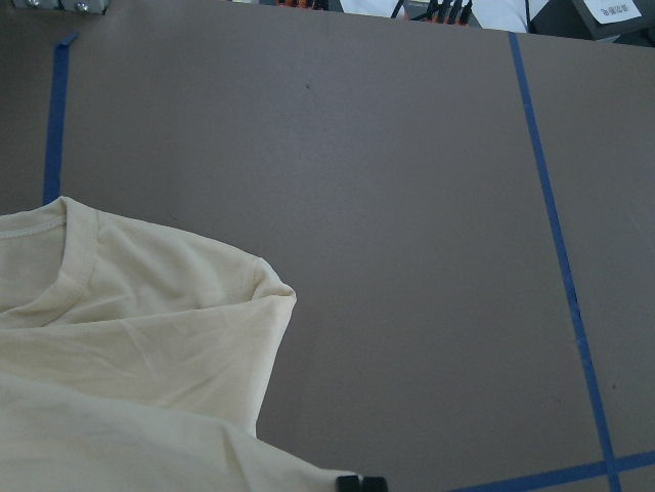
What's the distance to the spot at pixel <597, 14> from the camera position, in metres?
0.58 m

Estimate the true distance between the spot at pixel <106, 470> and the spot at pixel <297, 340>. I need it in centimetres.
14 cm

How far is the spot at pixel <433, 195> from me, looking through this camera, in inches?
16 in

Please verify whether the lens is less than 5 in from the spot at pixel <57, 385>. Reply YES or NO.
NO

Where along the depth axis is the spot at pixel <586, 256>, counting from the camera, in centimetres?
42 cm

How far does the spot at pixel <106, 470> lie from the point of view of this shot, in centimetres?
24 cm

